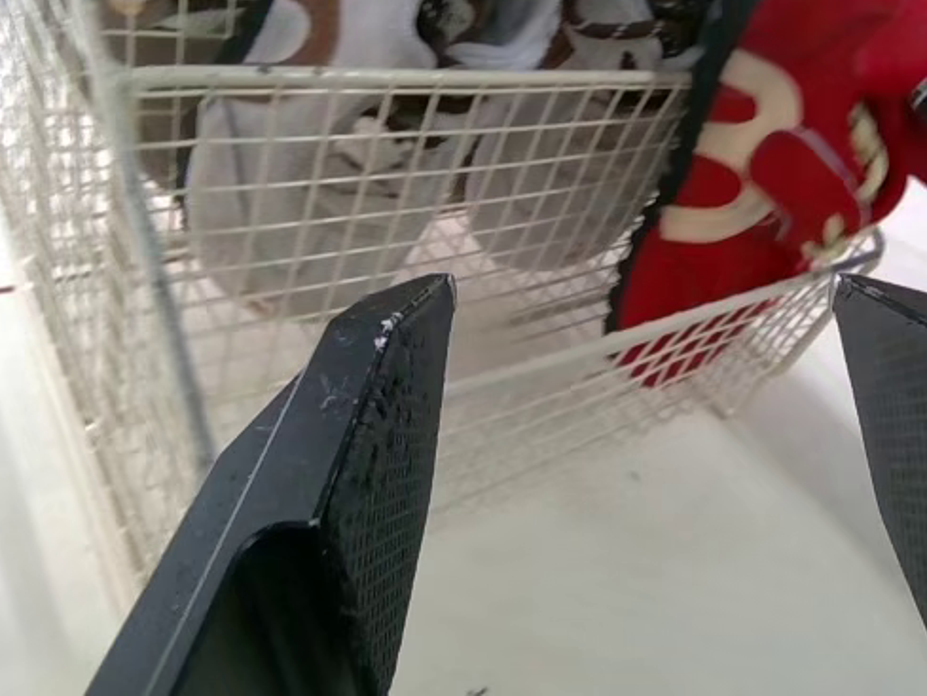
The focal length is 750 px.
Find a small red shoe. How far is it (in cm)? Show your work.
Position in the image: (825, 40)
Opposite edges: (682, 117), (898, 201)
Span in the image = sqrt((898 - 682)^2 + (201 - 117)^2) = 232 px
Real span ≈ 6.9 cm
Distance from the camera = focal length * real span / span in the image = 750 * 6.9 / 232 = 22.3 cm
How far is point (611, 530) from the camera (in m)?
0.271
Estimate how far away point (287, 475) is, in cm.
6.1
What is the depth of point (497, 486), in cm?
26.6
